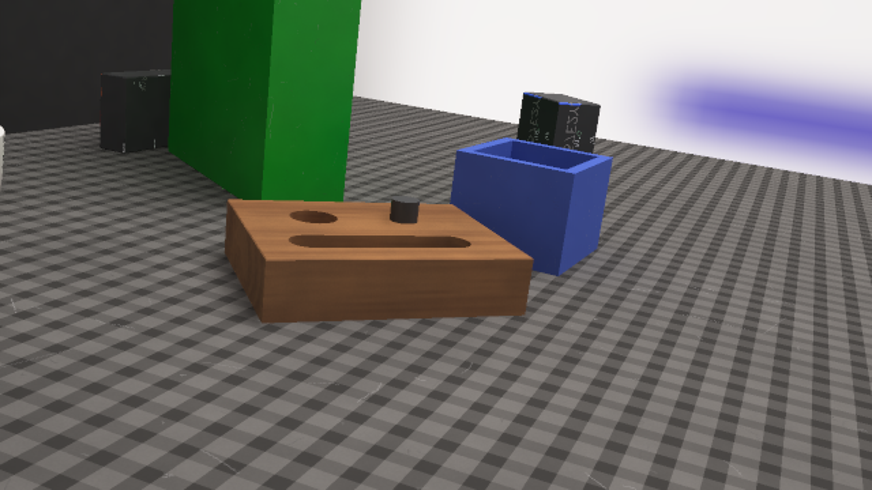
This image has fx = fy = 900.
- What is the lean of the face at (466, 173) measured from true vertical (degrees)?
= 0
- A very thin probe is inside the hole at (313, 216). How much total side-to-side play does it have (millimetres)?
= 25
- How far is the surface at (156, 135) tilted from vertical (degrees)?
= 0
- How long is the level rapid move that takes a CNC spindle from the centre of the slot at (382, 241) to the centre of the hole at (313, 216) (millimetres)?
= 49
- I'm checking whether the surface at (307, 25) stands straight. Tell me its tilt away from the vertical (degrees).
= 0
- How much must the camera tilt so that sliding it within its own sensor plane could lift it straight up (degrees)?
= 16
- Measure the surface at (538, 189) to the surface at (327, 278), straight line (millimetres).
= 160
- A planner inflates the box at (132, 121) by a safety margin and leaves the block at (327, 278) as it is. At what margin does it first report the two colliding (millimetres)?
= 252
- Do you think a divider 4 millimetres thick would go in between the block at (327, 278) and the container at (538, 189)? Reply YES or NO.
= YES
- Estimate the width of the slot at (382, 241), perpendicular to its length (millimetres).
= 20
